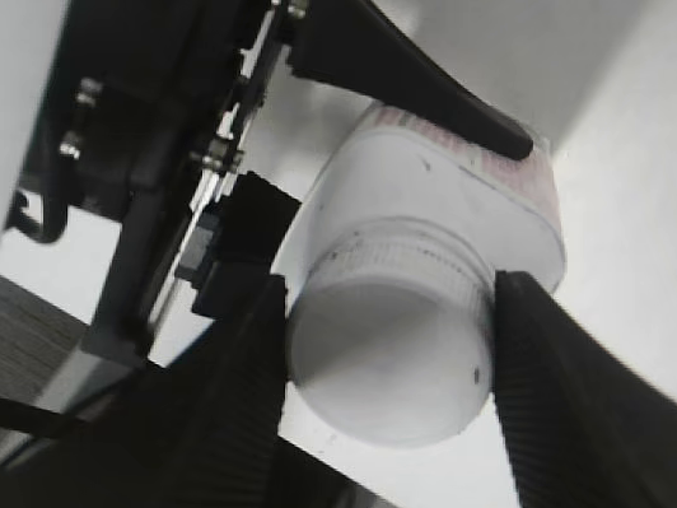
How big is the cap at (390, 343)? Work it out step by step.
Physical size: about 4.0 cm
Edge pixels: (390, 223), (390, 444)
Size in the image = 444 - 223 = 221 px
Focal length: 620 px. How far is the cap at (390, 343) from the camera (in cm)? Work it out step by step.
Depth = focal length * physical size / size in the image = 620 * 4.0 / 221 = 11.2 cm
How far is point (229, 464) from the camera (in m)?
0.080
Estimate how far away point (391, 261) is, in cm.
10.6
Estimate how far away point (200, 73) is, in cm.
13.1
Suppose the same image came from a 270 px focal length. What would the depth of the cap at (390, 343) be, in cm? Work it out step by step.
Depth = focal length * physical size / size in the image = 270 * 4.0 / 221 = 4.9 cm
